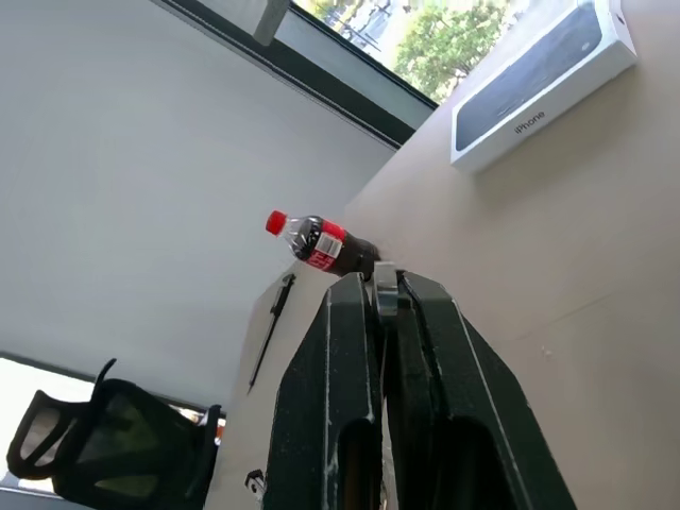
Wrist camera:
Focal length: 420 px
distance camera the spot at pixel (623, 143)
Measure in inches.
11.3 inches
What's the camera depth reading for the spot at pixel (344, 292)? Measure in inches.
3.2 inches
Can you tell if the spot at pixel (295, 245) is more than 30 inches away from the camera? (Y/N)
N
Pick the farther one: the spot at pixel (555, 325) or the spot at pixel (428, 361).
the spot at pixel (555, 325)
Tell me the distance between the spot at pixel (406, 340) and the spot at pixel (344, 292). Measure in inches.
0.7 inches
